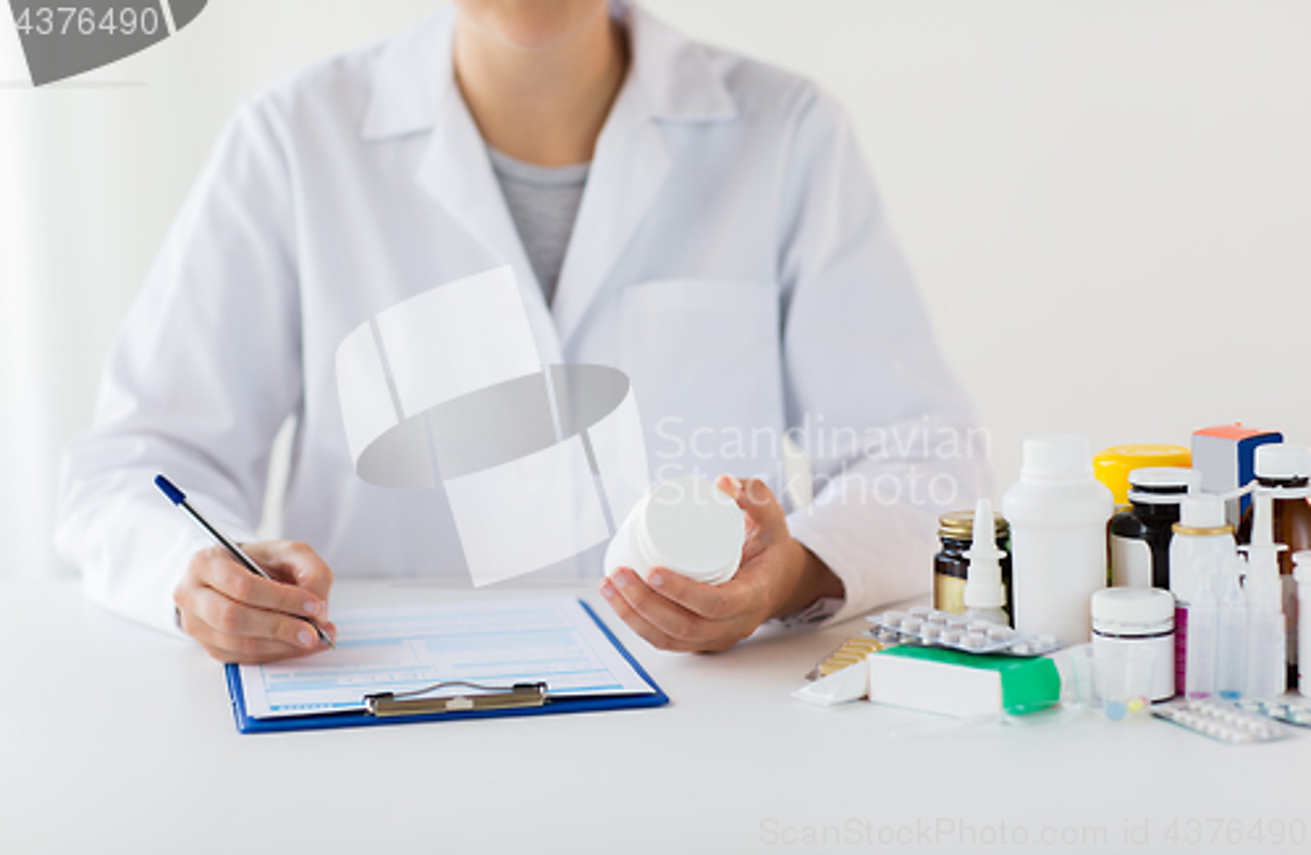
Prompt: If you measured straight from the box of medicine at pixel 963,683 to the white paper form at pixel 447,656 with a ruler, what would you get? I need it in inches. Digits only.
Response: 11.9

Prompt: From the viewpoint of this shot, is the bottle with white cap at pixel 1265,607 under 30 inches away? Yes or no?
Response: No

Prompt: Depth of the medicine bottle at pixel 1057,538 from the viewer? I need it in inches. Digits only.
Response: 39.8

Prompt: If you stretched a string from the blister pack of pills at pixel 958,633 straight to the medicine bottle at pixel 1057,538, how long would it be? I need it in inches. Digits only.
Response: 3.0

